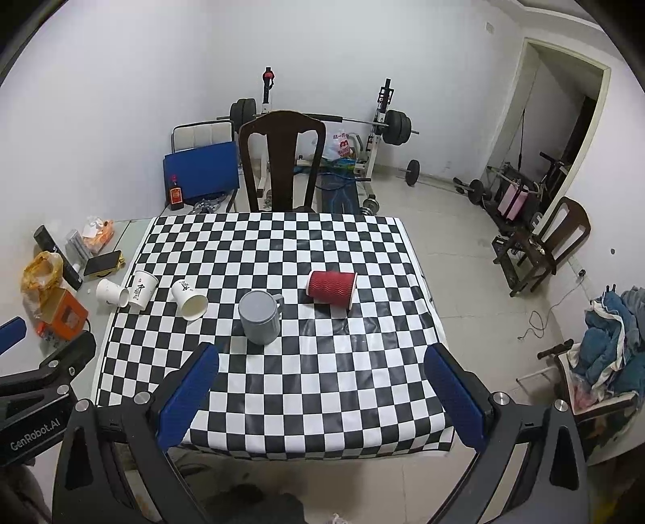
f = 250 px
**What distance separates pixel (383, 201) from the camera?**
Roughly 2.187 m

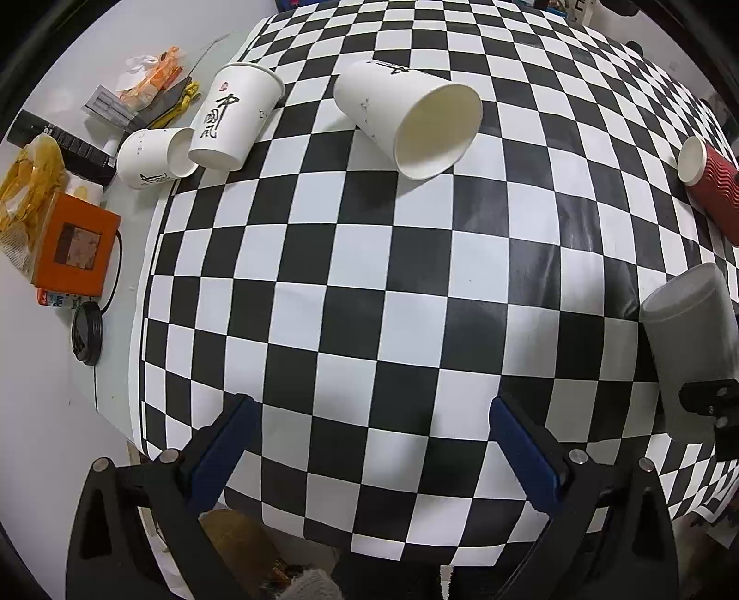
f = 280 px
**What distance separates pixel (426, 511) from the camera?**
Roughly 0.155 m

